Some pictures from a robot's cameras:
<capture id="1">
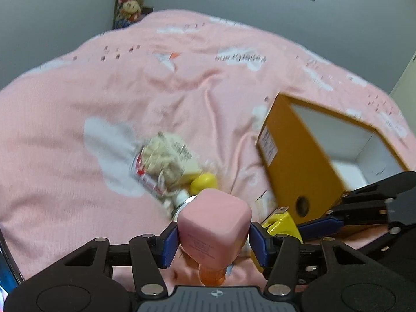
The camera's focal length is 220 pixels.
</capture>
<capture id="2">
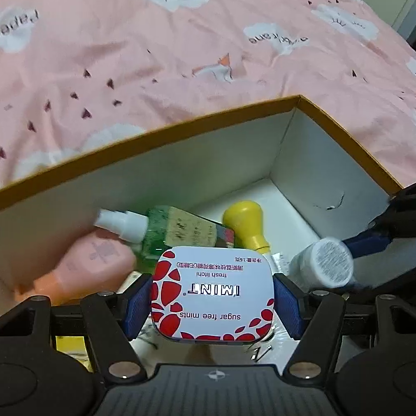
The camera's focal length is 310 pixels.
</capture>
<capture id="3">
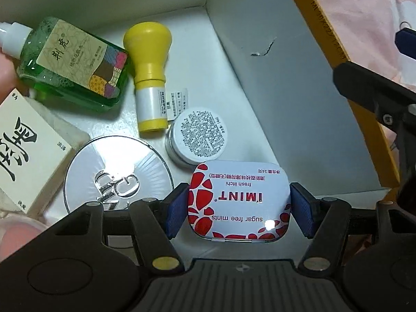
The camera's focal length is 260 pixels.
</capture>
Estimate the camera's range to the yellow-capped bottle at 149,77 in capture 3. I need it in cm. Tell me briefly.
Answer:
It's about 17.5cm away.
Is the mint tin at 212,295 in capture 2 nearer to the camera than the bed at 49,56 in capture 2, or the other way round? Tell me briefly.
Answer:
It's the mint tin.
